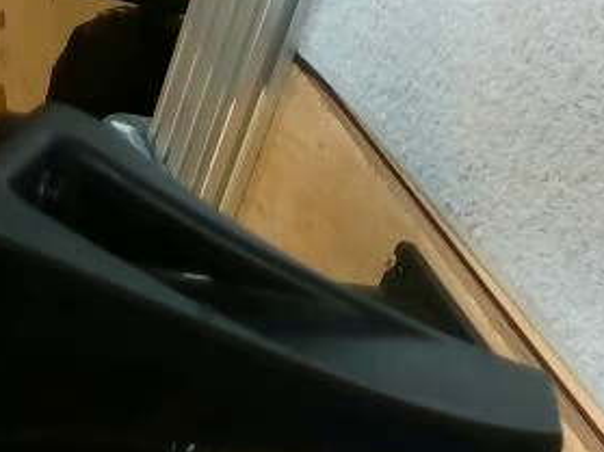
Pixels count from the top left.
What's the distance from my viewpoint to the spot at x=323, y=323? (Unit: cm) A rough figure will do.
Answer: About 16 cm.
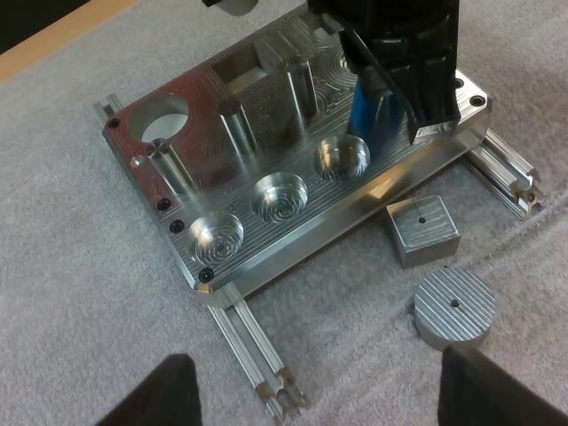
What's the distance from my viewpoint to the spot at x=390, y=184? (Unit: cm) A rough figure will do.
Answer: About 38 cm.
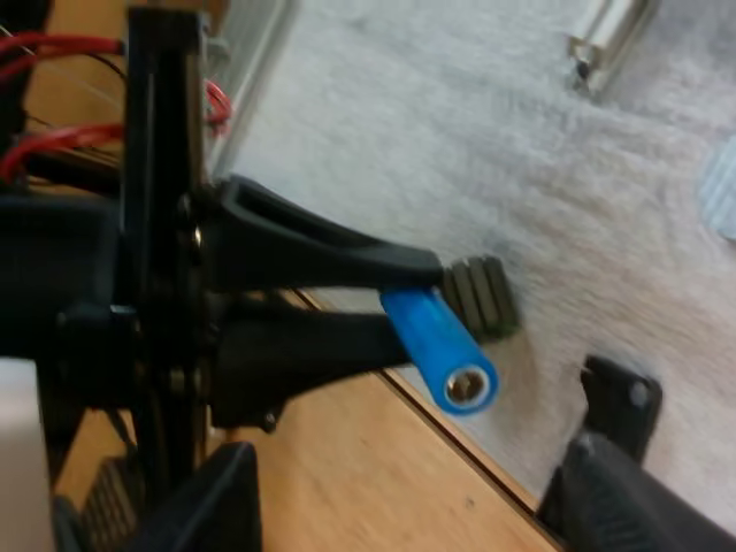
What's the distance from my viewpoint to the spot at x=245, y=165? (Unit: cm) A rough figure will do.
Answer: About 64 cm.
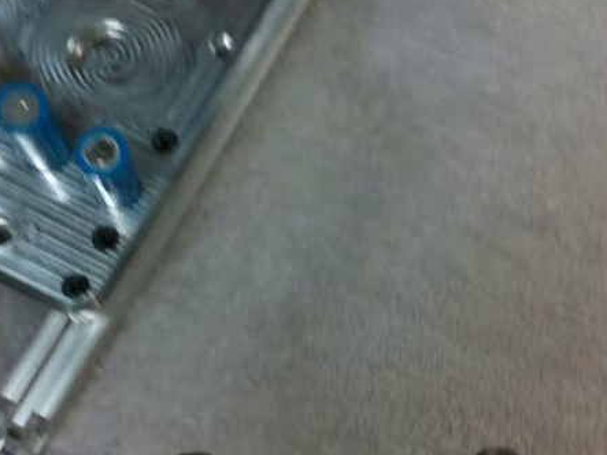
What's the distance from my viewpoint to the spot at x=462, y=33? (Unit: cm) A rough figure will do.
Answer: About 43 cm.
